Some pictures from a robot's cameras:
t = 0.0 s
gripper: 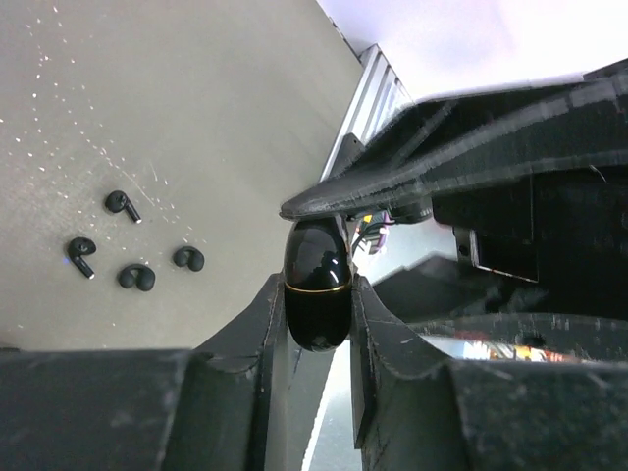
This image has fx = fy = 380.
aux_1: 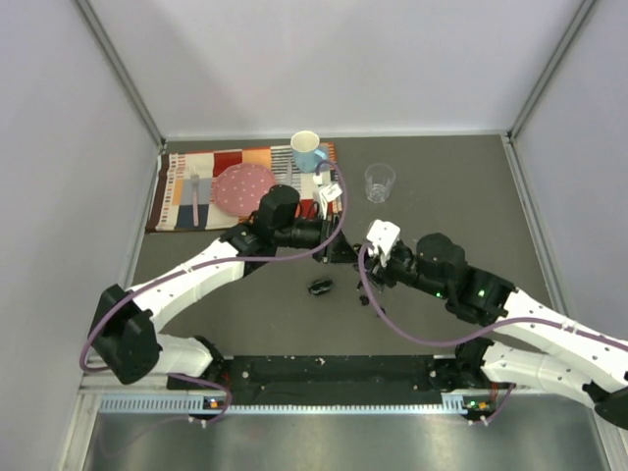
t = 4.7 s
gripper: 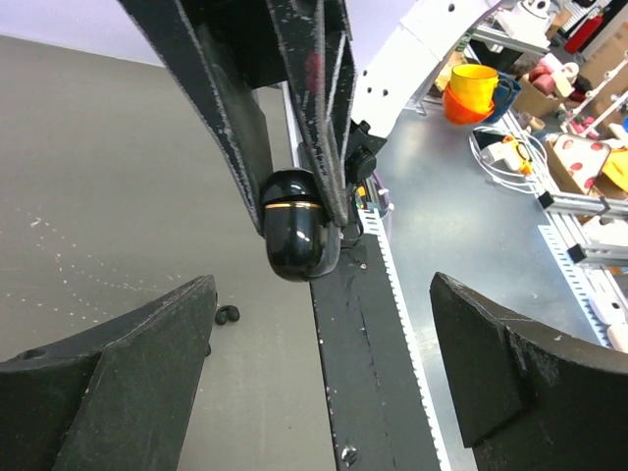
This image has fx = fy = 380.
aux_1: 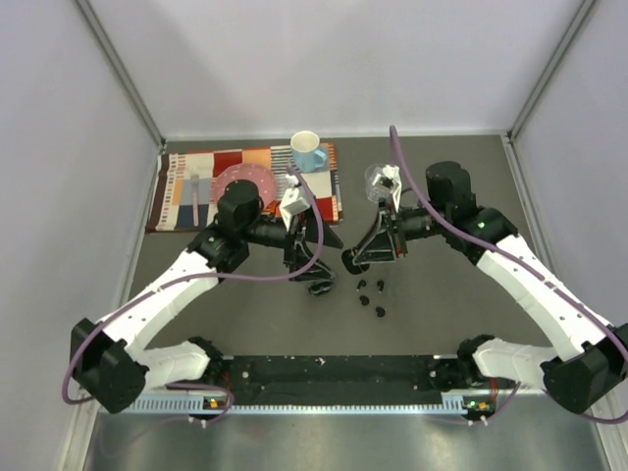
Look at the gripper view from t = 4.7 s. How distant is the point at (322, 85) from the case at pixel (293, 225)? They're about 49 millimetres apart.
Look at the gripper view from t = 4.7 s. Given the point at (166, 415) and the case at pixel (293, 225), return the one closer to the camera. It's the point at (166, 415).
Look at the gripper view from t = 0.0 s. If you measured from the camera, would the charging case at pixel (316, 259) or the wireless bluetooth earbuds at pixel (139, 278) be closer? Pretty sure it's the charging case.
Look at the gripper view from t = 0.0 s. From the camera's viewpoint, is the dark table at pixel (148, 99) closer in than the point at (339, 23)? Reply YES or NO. YES
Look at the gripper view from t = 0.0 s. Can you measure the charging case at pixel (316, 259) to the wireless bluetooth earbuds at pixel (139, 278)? It comes to 243 millimetres.
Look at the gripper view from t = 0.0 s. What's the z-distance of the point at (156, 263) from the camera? Somewhere near 330 millimetres.
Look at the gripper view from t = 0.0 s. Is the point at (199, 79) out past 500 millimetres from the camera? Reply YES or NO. NO
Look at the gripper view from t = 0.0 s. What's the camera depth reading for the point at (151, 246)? Its depth is about 329 millimetres.
